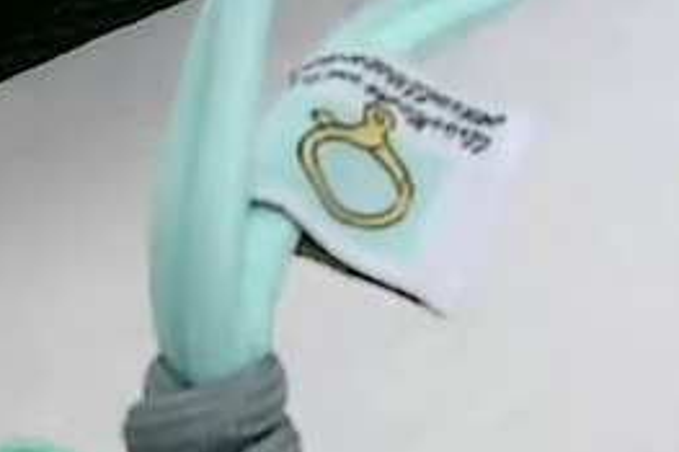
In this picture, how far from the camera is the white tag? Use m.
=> 0.120 m.
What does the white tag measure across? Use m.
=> 0.025 m.
